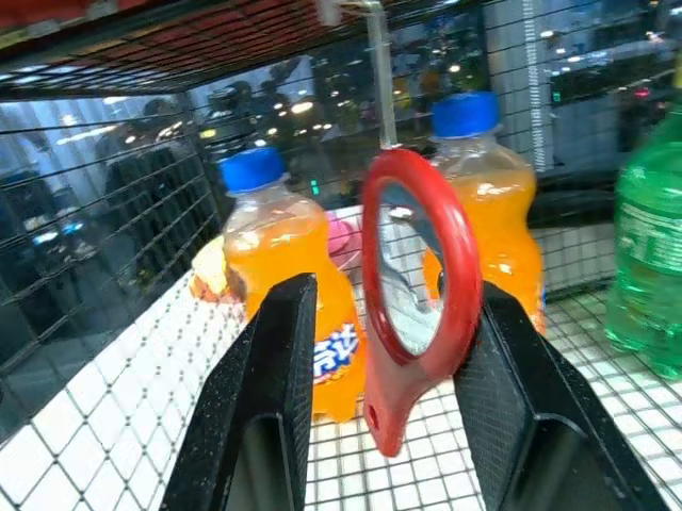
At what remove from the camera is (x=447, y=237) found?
6.8cm

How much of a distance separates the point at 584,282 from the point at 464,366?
0.979 feet

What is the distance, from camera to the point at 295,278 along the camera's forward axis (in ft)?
0.324

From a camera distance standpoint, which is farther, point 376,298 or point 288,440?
point 376,298

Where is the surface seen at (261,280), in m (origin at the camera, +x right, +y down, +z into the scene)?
(-0.042, 0.013, 0.220)

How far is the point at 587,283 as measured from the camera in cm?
32.5

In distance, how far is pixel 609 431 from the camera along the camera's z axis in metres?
0.060

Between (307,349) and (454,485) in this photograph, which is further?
(454,485)

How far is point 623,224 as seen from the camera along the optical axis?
229 millimetres

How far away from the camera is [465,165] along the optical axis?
0.201 m

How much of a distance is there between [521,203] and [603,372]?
12.0cm

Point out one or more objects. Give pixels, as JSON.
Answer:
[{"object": "red bottle opener", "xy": [420, 257]}]

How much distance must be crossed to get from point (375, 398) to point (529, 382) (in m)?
0.069

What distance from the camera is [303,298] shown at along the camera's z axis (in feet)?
0.285

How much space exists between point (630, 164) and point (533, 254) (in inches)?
2.82

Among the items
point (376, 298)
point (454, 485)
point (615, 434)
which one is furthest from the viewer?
point (454, 485)

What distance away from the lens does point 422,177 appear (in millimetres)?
75

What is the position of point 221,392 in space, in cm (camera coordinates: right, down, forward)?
(-1.9, 2.2, 6.5)
